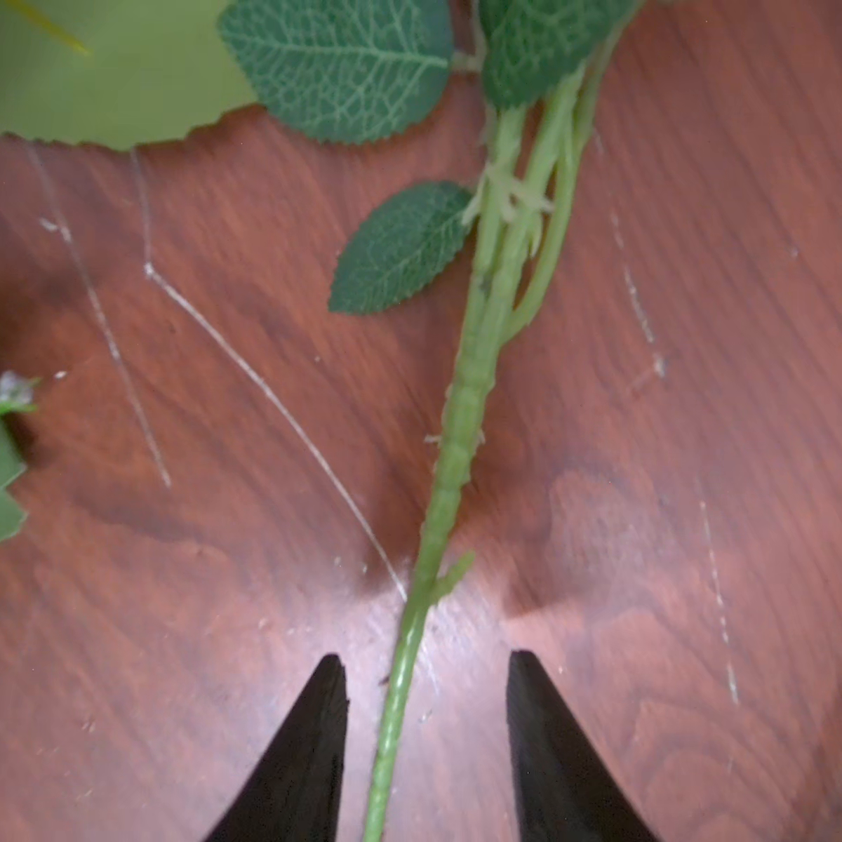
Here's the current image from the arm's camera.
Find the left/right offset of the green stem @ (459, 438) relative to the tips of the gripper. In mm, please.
5 mm right.

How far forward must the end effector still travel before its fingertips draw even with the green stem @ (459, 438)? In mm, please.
22 mm.

